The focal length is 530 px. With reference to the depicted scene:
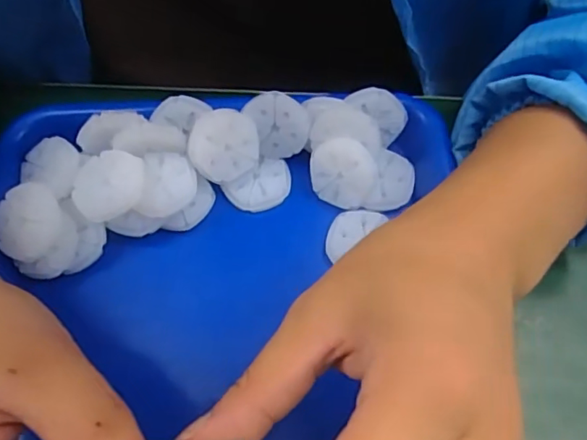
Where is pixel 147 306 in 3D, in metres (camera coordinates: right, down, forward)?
(-0.084, 0.050, 0.308)

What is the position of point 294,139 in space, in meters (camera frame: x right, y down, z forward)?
(0.000, -0.045, 0.295)

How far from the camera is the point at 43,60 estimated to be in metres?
0.337

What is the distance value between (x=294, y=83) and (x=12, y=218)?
18.9 cm

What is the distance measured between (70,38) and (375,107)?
0.613 feet

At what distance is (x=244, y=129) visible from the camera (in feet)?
0.932

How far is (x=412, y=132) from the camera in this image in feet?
0.984

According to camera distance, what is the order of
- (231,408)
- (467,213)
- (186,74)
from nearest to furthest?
(231,408) → (467,213) → (186,74)

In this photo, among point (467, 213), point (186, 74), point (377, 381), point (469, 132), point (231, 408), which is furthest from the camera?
point (186, 74)

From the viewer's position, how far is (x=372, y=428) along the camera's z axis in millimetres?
135

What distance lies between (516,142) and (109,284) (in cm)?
22.2

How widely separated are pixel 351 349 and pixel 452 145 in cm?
15.5

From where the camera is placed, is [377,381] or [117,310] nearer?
[377,381]

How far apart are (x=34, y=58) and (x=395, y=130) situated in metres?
0.228

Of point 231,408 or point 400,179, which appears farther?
point 400,179

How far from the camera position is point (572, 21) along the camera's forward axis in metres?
0.243

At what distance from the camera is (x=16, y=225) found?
0.266 m

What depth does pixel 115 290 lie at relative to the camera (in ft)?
0.986

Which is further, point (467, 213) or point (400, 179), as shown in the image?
point (400, 179)

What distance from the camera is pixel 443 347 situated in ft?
0.490

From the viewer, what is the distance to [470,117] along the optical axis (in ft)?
0.900

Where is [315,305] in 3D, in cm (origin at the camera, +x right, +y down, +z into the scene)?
(0.8, 2.9, 18.4)

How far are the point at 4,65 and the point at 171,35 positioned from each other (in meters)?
0.108
